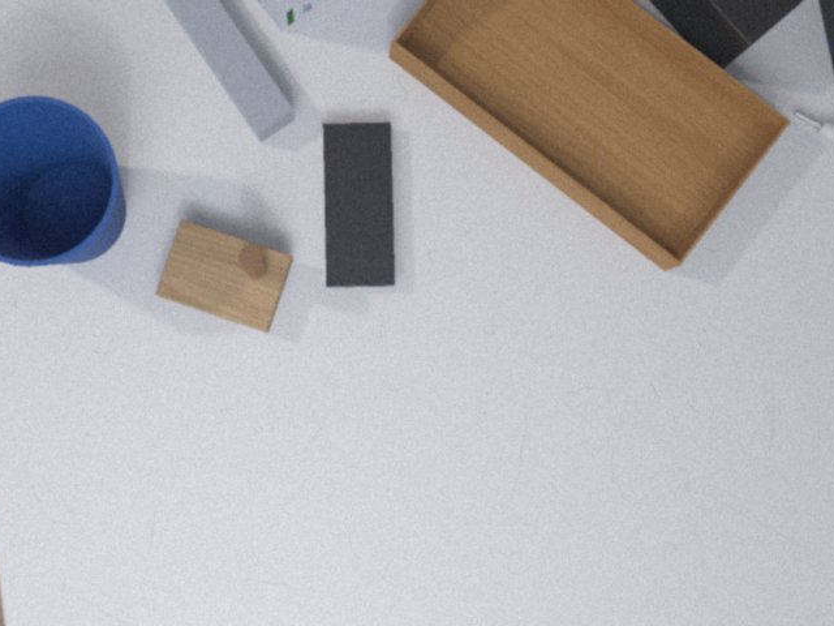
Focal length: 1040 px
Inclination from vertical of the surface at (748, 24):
90 deg
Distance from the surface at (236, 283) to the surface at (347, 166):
10cm
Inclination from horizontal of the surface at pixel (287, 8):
90 deg
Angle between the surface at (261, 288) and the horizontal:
0 deg
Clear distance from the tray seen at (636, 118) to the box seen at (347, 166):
3cm
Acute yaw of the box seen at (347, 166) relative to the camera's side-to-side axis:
88 deg
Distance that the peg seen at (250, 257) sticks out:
4cm
